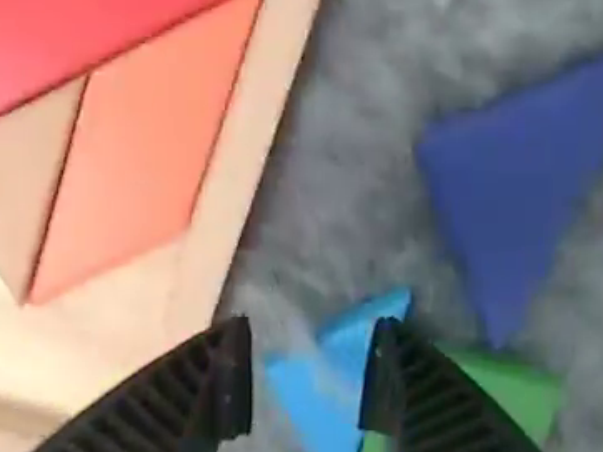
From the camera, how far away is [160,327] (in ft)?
0.52

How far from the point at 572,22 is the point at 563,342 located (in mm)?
66

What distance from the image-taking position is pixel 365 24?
14.5 cm

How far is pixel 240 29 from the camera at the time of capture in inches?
5.32

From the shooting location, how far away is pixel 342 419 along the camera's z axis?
159 millimetres

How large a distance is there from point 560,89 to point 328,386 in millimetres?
73

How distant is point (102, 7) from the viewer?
0.13 metres

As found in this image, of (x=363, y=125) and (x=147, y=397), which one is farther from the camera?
(x=363, y=125)

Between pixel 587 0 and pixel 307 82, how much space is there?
0.179 ft

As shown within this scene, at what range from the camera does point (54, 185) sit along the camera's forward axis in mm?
143

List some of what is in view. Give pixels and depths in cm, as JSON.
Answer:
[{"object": "dark-blue triangle", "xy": [527, 180], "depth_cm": 14.5}, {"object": "small light-blue triangle", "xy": [318, 392], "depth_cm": 15.7}]

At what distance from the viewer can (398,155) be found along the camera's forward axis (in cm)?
15.2

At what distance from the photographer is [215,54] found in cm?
13.6

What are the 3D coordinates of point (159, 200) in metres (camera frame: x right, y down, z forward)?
(-0.027, -0.005, 0.144)

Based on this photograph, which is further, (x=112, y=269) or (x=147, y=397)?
(x=112, y=269)

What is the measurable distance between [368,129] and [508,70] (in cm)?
2.9

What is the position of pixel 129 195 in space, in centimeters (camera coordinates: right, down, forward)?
(-3.3, -0.6, 14.4)

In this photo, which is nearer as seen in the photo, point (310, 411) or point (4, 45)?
point (4, 45)
